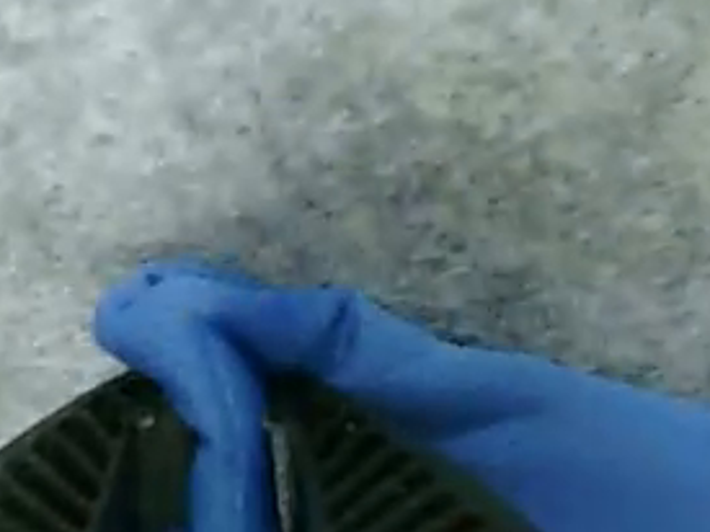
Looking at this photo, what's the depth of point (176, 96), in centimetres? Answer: Depth: 10.9 centimetres.
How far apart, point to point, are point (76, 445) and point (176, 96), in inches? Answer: They're about 1.3 inches apart.
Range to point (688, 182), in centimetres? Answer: Approximately 11.8 centimetres.
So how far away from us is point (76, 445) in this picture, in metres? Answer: Estimated at 0.107 metres.
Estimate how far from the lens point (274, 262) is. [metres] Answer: Close to 0.117 metres.
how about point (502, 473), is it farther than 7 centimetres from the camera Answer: yes
